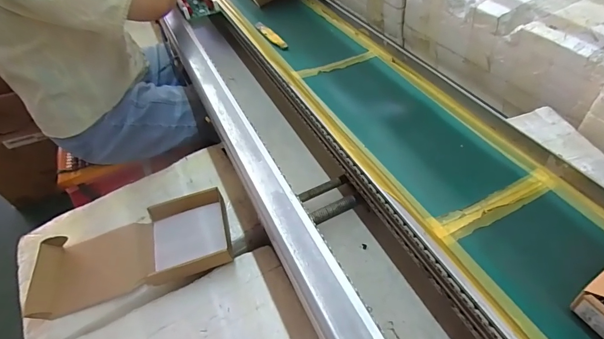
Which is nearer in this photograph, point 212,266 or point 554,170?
point 554,170

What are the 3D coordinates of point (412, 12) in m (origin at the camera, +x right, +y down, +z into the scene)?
(0.254, -0.360, 0.804)

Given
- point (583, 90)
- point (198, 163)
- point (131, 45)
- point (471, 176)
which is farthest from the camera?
point (131, 45)

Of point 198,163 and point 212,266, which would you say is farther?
point 198,163

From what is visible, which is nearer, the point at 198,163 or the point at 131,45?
the point at 198,163

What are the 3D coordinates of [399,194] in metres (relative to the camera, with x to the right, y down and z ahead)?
(0.121, 0.031, 0.434)

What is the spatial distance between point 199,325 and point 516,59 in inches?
27.97

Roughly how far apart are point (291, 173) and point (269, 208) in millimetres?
213

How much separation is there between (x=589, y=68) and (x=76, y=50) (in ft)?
3.23

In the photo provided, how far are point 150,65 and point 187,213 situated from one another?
0.61 metres

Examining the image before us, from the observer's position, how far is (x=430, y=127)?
526mm

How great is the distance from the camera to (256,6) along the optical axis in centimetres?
90.2

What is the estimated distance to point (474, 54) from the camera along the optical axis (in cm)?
68.5

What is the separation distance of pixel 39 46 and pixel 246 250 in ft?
2.04

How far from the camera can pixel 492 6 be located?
0.63 meters

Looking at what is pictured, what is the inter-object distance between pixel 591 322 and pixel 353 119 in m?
0.37

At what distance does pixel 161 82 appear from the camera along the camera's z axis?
3.626ft

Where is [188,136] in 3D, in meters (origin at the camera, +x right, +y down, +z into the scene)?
(-0.300, -0.088, 0.960)

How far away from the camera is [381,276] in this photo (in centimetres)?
48.8

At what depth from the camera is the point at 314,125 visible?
58.4 cm

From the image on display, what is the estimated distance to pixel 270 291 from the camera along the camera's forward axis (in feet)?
2.06

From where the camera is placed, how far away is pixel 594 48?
0.50 m

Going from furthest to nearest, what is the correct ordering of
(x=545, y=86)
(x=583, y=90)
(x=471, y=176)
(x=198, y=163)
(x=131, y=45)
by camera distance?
(x=131, y=45), (x=198, y=163), (x=545, y=86), (x=583, y=90), (x=471, y=176)
